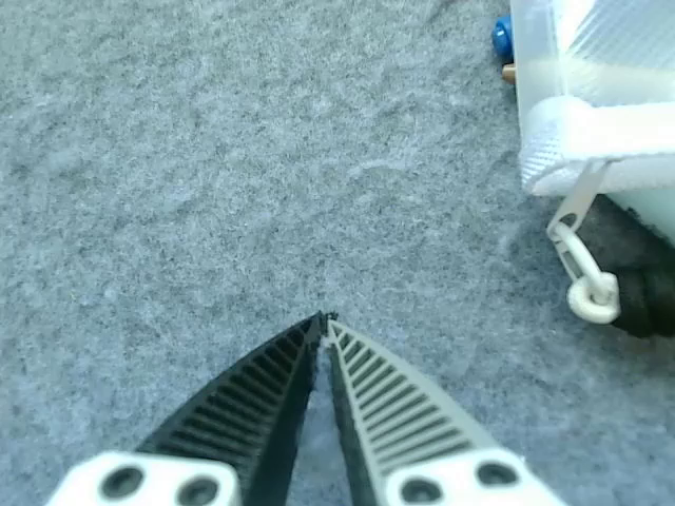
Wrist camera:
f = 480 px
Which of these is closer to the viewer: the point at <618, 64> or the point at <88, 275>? the point at <618, 64>
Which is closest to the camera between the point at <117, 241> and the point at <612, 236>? It's the point at <612, 236>.
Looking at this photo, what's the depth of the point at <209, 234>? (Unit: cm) 15.4cm or so.
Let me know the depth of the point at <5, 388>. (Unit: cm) The depth is 16.5cm.
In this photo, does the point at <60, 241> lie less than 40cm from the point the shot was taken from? yes
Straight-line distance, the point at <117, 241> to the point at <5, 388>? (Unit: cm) Just about 6.5cm.
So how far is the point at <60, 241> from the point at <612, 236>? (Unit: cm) ~17.4cm
